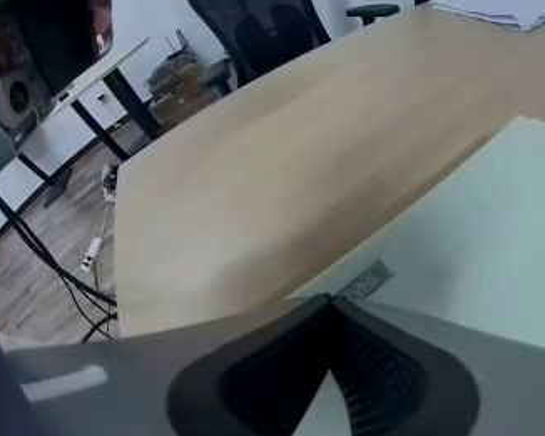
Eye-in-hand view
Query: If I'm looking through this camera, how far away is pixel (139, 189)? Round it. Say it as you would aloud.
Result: Thirty-two centimetres
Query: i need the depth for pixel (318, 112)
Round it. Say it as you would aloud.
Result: Twenty-seven centimetres
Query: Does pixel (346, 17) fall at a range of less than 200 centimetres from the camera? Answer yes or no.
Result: Yes
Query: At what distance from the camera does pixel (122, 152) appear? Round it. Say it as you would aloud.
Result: Two hundred seven centimetres
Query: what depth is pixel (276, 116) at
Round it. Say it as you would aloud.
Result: Twenty-nine centimetres
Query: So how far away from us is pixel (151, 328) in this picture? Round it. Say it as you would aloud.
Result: Twenty centimetres
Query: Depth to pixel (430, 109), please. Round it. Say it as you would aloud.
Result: Twenty centimetres
